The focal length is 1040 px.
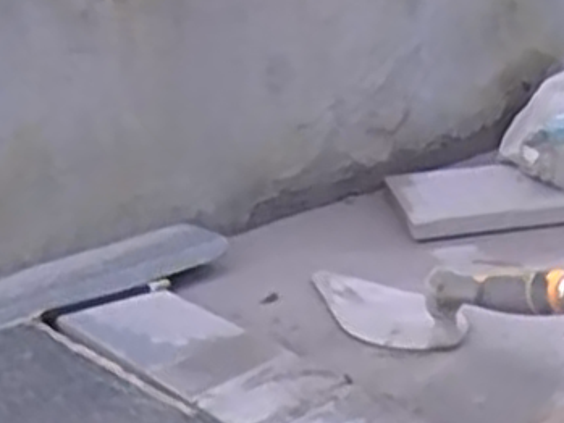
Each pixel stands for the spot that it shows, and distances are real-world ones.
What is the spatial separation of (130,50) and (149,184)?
13.0 centimetres

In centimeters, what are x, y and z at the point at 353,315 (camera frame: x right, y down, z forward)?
(6.1, 8.9, 88.0)

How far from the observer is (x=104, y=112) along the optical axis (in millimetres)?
974

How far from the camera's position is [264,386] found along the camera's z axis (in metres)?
0.735

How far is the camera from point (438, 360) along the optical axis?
785 mm

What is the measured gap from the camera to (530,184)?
3.615ft

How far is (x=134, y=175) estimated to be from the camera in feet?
3.292

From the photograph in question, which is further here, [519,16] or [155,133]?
[519,16]

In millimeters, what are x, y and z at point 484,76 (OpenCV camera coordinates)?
(256, -172, 1298)

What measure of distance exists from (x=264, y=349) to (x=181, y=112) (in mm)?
303

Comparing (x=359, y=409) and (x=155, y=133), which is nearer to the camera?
(x=359, y=409)

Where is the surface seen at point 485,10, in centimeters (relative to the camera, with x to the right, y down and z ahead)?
(25.6, -25.4, 129.0)

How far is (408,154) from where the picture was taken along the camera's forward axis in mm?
1223

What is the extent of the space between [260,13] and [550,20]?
1.603ft

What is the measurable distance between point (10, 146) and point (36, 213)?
6.6cm

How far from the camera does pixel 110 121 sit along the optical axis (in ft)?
3.213

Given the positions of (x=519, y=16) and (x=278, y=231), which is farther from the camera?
(x=519, y=16)

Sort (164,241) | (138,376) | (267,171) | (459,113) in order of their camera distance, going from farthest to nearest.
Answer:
(459,113), (267,171), (164,241), (138,376)

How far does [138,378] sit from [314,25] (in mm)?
501

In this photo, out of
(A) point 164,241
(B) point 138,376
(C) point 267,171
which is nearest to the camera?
(B) point 138,376

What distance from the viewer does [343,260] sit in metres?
1.034

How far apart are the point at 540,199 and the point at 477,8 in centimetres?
32.0

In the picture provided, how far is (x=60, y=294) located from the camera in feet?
2.922
